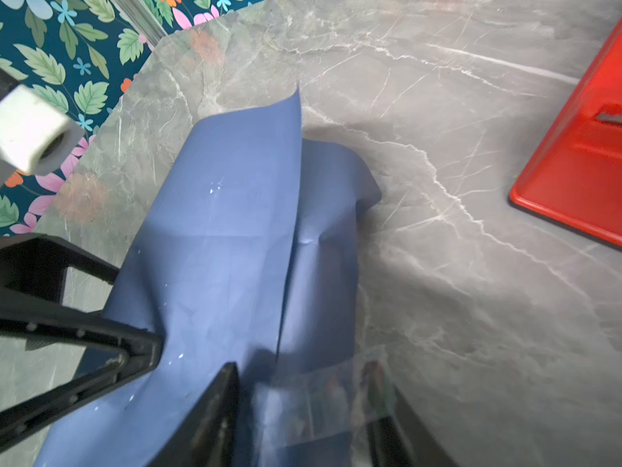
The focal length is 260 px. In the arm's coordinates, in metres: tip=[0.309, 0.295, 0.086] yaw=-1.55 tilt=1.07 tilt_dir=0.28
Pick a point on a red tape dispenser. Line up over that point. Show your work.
Red tape dispenser: at (585, 182)
Going straight down, the gripper lands at: (296, 374)
Error right in the image ≈ 0.123 m
Error up in the image ≈ 0.067 m
Image right, in the arm's axes = (cos(yaw), sin(yaw)) = (cos(-1.55), sin(-1.55)) = (0.021, -1.000)
Image up, in the arm's axes = (-sin(yaw), cos(yaw)) = (1.000, 0.021)
Move = error right × image right + error up × image up = 0.123 × (0.021, -1.000) + 0.067 × (1.000, 0.021) = (0.070, -0.122) m
New position = tip + move = (0.309, 0.295) + (0.070, -0.122) = (0.379, 0.173) m
Distance to move = √(0.070² + (-0.122)²) = 0.141 m
Already lined up (within 0.02 m)? 0.141 ≥ 0.02, so no
